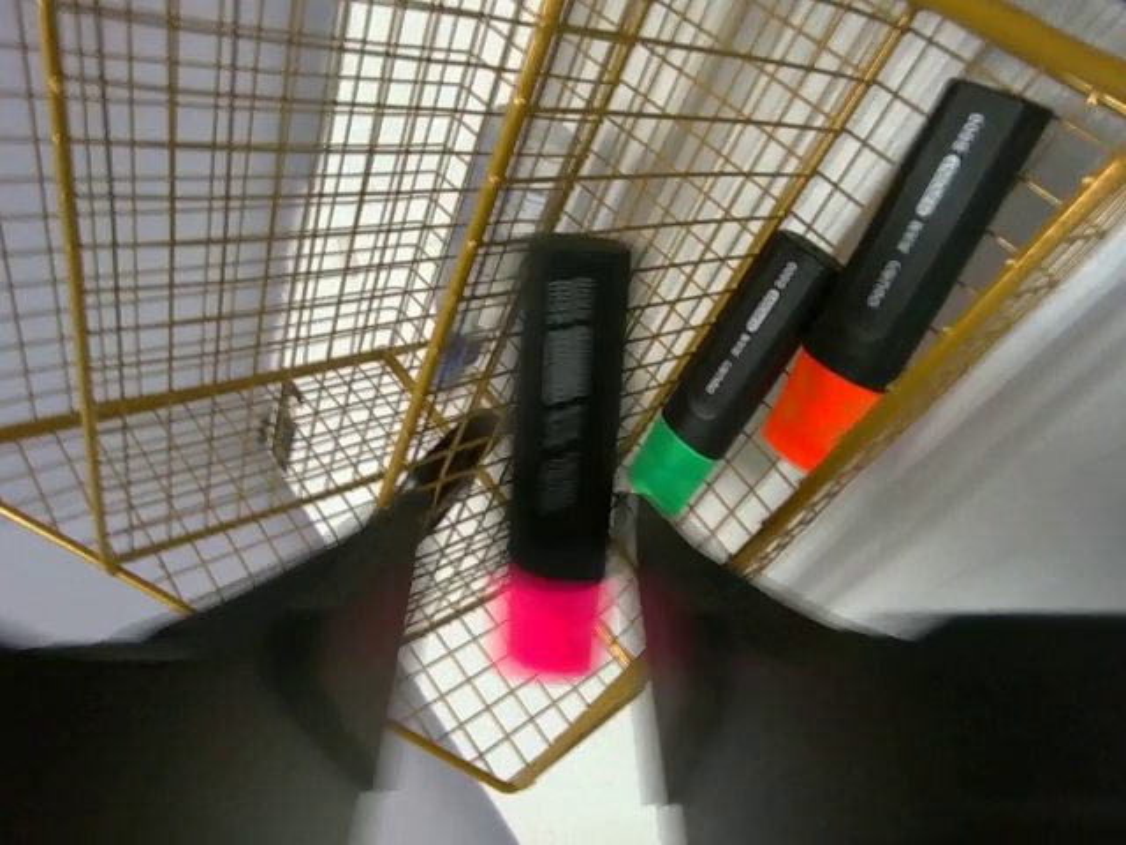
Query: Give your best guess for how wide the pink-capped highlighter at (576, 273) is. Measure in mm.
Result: About 19 mm.
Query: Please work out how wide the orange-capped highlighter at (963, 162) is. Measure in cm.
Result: About 2.5 cm.
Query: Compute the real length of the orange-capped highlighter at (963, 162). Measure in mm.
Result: About 104 mm.
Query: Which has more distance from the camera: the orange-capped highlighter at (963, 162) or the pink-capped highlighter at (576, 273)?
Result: The orange-capped highlighter.
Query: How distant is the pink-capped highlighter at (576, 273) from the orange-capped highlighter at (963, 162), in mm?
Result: About 111 mm.
